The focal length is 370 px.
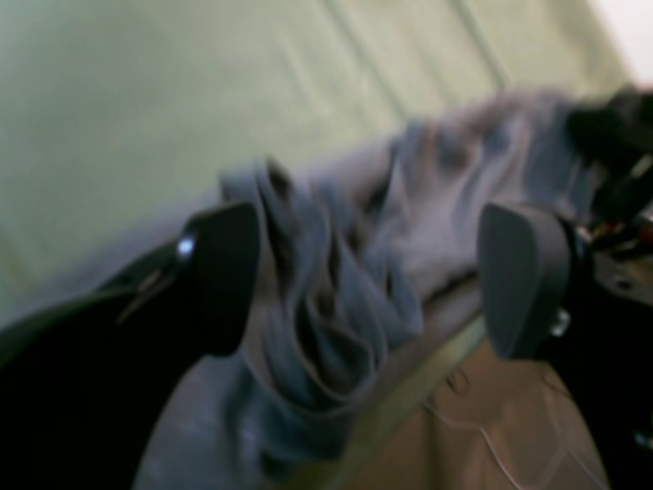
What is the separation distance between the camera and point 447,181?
0.229 m

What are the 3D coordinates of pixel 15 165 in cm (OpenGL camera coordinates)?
(-13.7, 3.5, -18.2)

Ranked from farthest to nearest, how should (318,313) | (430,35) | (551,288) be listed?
(430,35) → (318,313) → (551,288)

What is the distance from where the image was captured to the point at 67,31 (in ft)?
0.669

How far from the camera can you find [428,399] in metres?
0.196

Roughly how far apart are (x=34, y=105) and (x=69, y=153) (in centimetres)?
2.9

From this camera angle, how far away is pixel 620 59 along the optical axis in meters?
0.340

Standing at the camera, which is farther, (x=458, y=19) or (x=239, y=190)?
(x=458, y=19)

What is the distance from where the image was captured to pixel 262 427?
167 mm

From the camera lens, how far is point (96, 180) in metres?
0.188

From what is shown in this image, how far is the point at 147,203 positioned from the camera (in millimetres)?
191

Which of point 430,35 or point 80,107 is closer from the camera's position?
point 80,107

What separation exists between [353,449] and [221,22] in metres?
0.249

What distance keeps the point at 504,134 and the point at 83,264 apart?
0.257m

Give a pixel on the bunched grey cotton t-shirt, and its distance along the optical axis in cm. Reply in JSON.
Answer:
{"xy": [366, 258], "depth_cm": 20.0}

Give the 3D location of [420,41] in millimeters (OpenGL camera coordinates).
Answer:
(71, 153, -271)

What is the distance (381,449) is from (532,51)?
0.336 m

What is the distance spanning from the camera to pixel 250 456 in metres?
0.164
